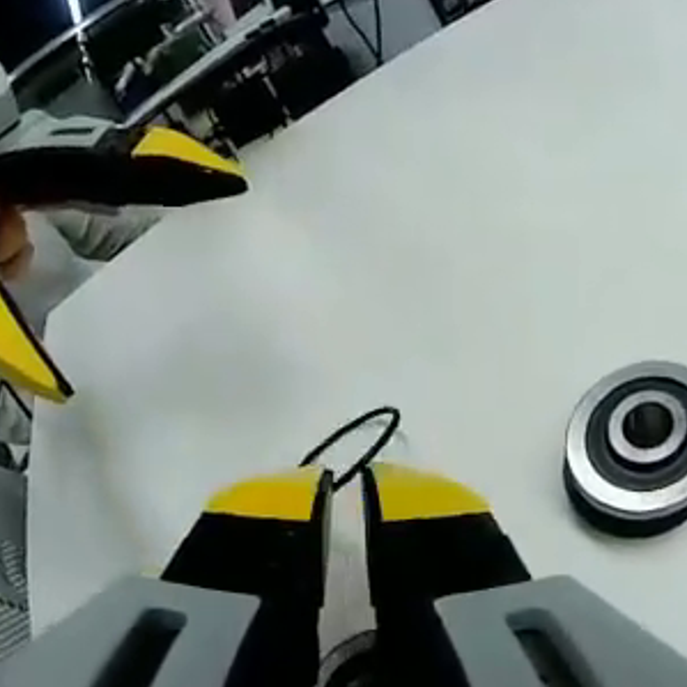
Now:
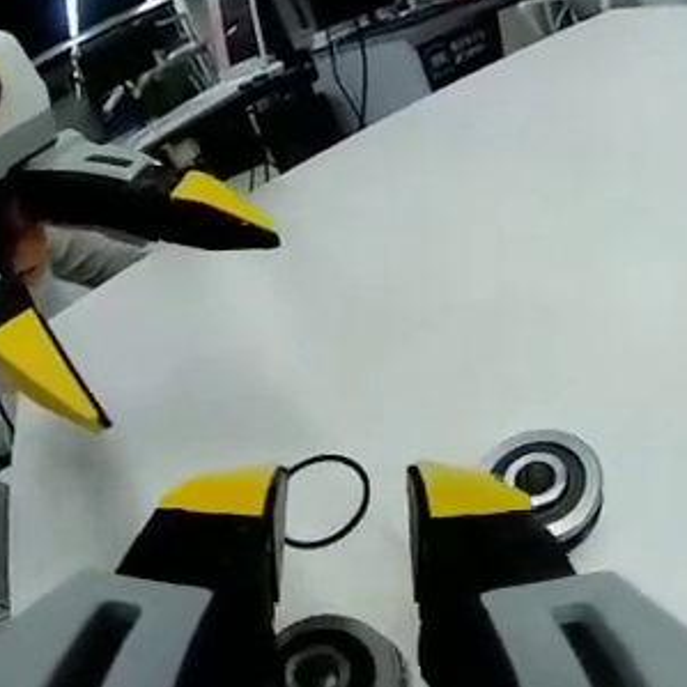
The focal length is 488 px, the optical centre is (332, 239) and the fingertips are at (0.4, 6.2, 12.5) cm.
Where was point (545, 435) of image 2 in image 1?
[657, 369]
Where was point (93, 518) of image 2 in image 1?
[97, 502]
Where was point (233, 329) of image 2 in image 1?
[249, 290]
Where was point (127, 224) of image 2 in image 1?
[97, 193]
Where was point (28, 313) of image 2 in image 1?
out of view
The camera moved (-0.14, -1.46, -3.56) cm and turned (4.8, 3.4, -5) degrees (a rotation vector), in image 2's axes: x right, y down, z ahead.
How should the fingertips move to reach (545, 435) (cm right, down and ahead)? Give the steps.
Match in image 1: (657, 369)
Lens distortion: too large to triangulate
Depth ≈ 13.6 cm
Right of the camera ≈ 6.8 cm
Down from the camera ≈ 6.3 cm
From the fingertips = (right, down, depth) − fingertips = (6.8, 6.3, 13.6) − (0.4, 6.2, 12.5) = (6.4, 0.1, 1.1) cm
Would the fingertips close on that exact spot? no
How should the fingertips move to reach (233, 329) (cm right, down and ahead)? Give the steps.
Match in image 1: (249, 290)
Lens distortion: too large to triangulate
Depth ≈ 30.9 cm
Right of the camera ≈ -6.5 cm
Down from the camera ≈ 5.9 cm
From the fingertips = (right, down, depth) − fingertips = (-6.5, 5.9, 30.9) − (0.4, 6.2, 12.5) = (-6.9, -0.3, 18.4) cm
Would the fingertips close on that exact spot? no
